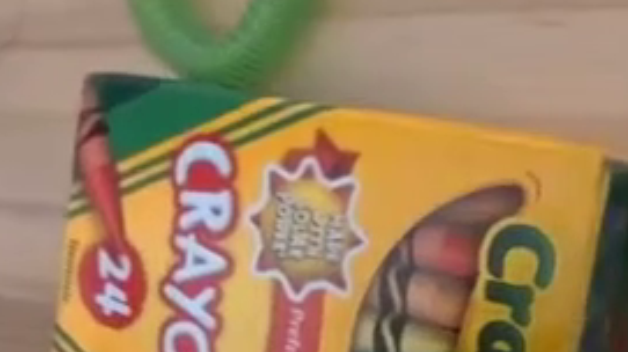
Do you think the Crayola crayon box at [360, 346] or the spot at [130, 70] is closer to the camera? The Crayola crayon box at [360, 346], by the look of it.
Estimate depth: the spot at [566, 202]. Report lengths in centimetres. The spot at [566, 202] sits about 8.9 centimeters away.
The spot at [212, 221]: more than 19 centimeters from the lens or not? Yes or no? No
Give me the depth of the spot at [24, 218]. Report lengths in centimetres. Estimated at 19.7 centimeters.
